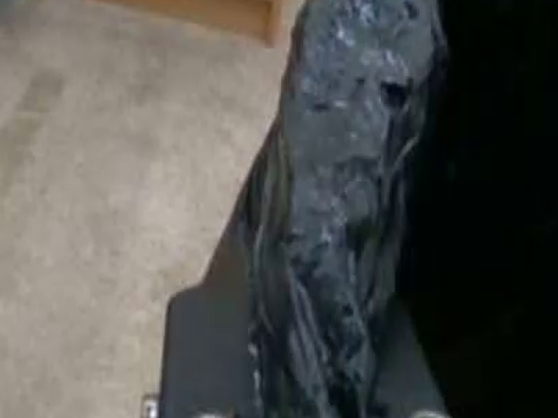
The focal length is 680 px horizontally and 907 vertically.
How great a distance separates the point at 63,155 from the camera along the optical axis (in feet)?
2.62

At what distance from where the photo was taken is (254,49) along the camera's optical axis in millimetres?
1068

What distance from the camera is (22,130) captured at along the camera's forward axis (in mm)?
816

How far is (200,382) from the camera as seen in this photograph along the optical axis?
10.5 cm

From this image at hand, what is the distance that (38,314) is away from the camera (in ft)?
2.07

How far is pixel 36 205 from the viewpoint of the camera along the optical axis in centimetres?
73.5

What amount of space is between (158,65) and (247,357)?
900 millimetres

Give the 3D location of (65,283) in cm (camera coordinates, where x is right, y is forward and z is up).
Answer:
(-21.8, 66.7, -5.6)

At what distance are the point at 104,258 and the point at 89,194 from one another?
8.7cm

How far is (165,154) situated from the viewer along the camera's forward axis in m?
0.84

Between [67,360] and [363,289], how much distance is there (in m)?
0.55

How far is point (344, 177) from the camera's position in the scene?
11.4cm

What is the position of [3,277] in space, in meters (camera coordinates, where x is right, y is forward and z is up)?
(-0.278, 0.654, -0.051)

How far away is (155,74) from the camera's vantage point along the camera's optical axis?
37.92 inches

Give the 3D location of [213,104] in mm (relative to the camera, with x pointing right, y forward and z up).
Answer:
(-93, 939, 107)
